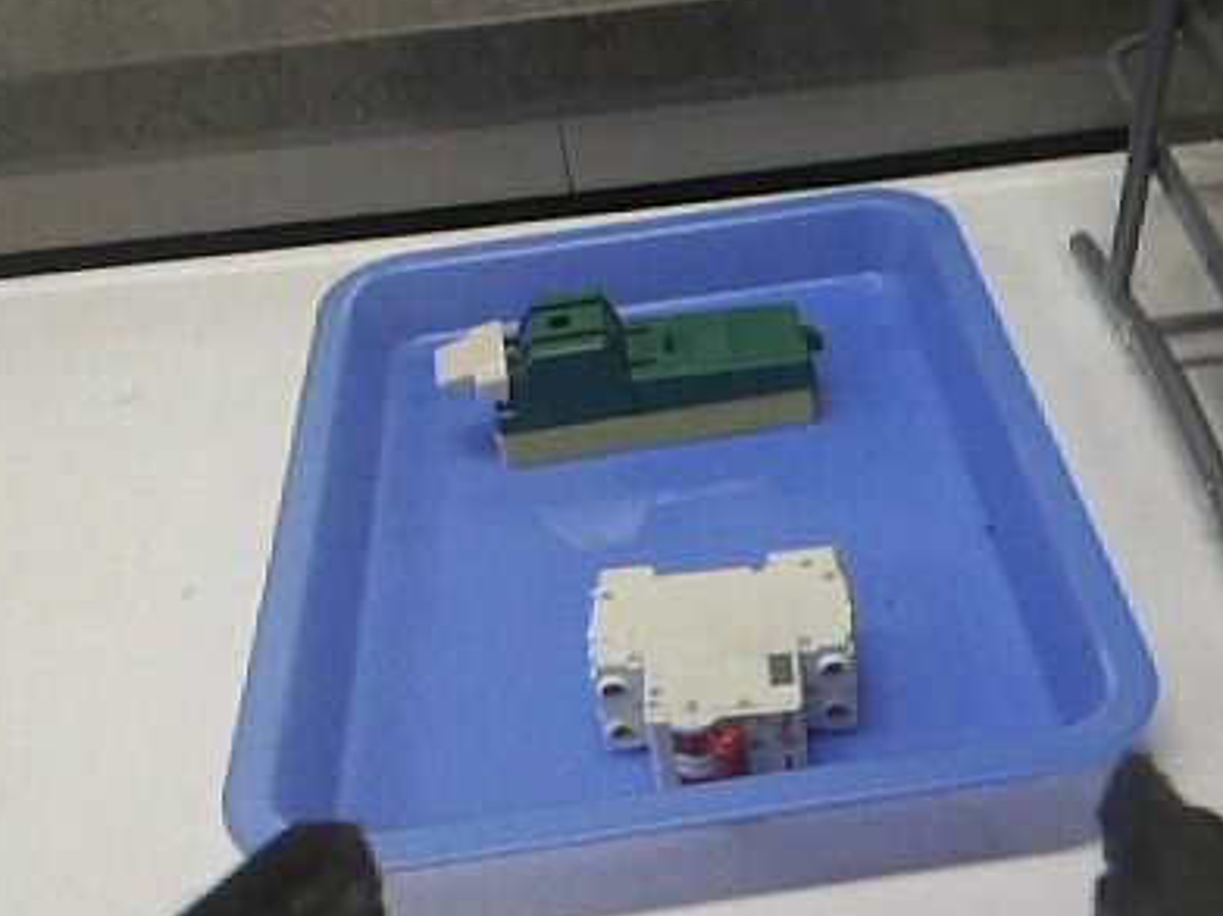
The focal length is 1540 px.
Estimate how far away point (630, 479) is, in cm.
55.2
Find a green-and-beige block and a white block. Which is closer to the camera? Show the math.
Green-and-beige block: pixel (655, 379), depth ≈ 54.6 cm
White block: pixel (727, 667), depth ≈ 42.8 cm
Compare the depths: 42.8 < 54.6
Answer: white block
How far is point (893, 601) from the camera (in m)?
0.492
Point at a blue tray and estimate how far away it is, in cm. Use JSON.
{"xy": [405, 783], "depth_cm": 45.3}
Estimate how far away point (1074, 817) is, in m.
0.426
